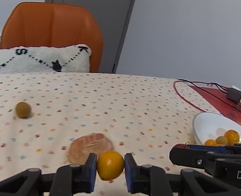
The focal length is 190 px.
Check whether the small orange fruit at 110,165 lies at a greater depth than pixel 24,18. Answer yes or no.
No
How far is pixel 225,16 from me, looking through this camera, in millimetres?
Approximately 942 mm.
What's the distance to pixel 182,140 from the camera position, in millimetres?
About 339 mm from the camera.
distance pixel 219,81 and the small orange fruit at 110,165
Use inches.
About 42.8 in, straight-line.
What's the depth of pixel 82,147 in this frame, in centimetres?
23.7 cm, roughly.
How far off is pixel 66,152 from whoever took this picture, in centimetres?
The camera is 24.4 cm from pixel 66,152.
